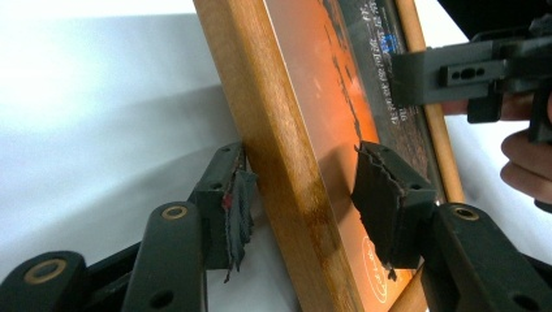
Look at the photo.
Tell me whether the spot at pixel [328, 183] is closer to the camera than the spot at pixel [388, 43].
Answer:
yes
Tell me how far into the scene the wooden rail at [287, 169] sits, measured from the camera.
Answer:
3.0 in
